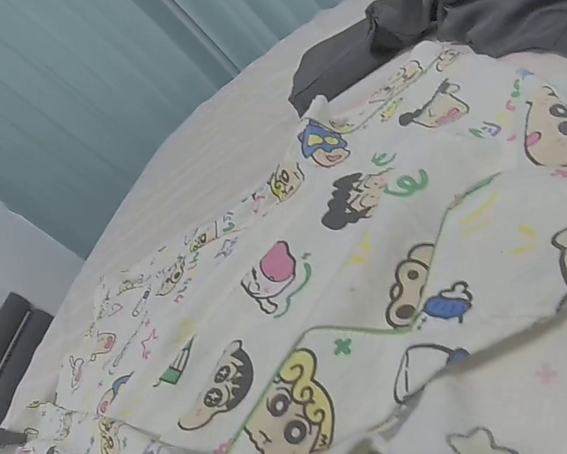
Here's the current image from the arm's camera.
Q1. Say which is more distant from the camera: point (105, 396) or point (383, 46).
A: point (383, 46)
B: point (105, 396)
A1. A

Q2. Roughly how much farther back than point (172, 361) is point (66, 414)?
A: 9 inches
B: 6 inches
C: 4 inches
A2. C

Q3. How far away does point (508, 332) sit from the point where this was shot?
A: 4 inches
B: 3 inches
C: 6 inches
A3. A

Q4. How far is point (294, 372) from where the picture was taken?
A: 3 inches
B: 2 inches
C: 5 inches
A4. C

